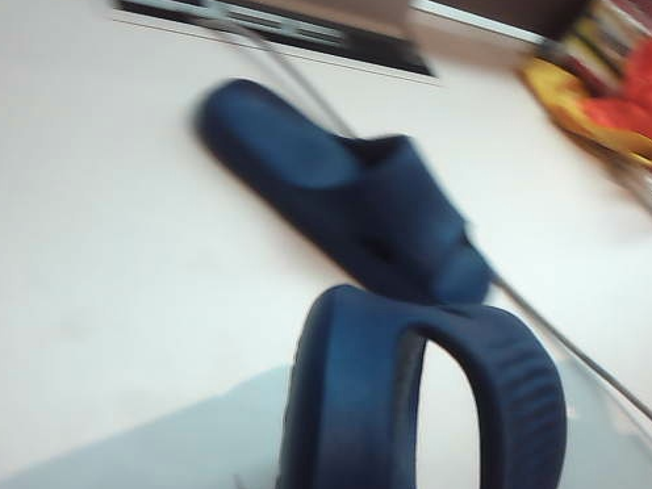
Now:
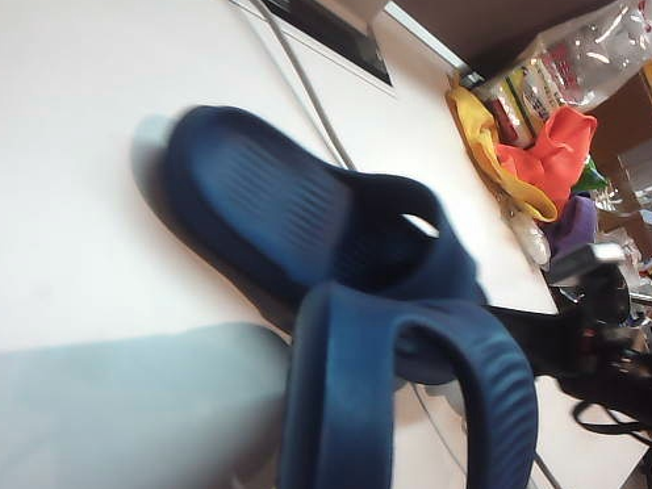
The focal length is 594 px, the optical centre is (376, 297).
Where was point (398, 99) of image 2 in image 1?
[447, 86]
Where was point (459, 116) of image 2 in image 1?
[532, 85]
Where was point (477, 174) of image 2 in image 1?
[567, 137]
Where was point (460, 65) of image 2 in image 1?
[533, 37]
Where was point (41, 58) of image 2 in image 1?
[42, 124]
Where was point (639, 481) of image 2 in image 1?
out of view
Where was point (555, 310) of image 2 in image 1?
out of view
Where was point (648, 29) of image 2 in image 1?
out of view
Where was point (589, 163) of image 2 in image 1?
out of view
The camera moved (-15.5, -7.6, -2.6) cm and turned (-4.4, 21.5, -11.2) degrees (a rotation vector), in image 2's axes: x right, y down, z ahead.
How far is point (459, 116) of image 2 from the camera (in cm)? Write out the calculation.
In image 1: (532, 85)
Lens distortion: small
Without the rotation = (532, 85) rotated by (4.4, -21.5, 11.2) degrees = (350, 54)
Disparity in x = 350 − 459 = -109 px
Pixels from centre = 350 − 376 = -26 px
Depth = (focal length × move right − pixels from centre × move ahead) / disparity = (594 × (-15.5) − (-26) × (-2.6)) / (-109) = (-9207 − 67.6) / (-109) = -9274.6 / (-109) = 85.1 cm
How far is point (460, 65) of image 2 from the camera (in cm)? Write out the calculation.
In image 1: (533, 37)
Lens distortion: small
Without the rotation = (533, 37) rotated by (4.4, -21.5, 11.2) degrees = (361, 7)
Disparity in x = 361 − 460 = -99 px
Pixels from centre = 361 − 376 = -15 px
Depth = (focal length × move right − pixels from centre × move ahead) / disparity = (594 × (-15.5) − (-15) × (-2.6)) / (-99) = (-9207 − 39) / (-99) = -9246 / (-99) = 93.4 cm
